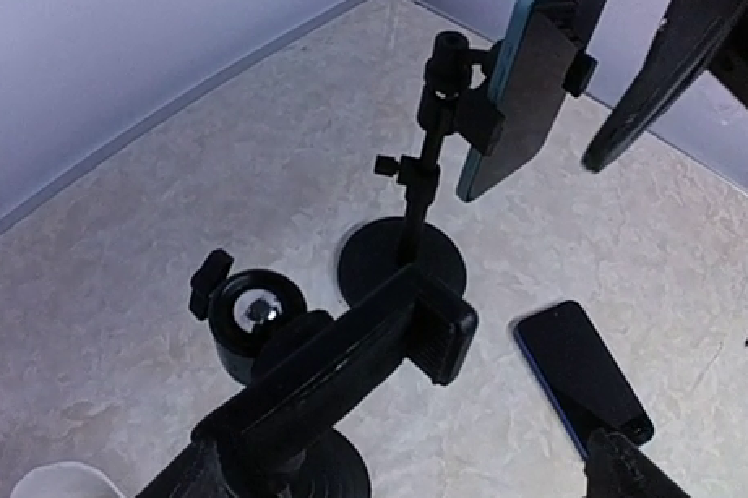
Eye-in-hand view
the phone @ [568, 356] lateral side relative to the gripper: right
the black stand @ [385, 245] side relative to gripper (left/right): left
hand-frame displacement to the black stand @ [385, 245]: left: 1.2 cm, down: 18.1 cm, forward: 36.6 cm
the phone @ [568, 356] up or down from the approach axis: down
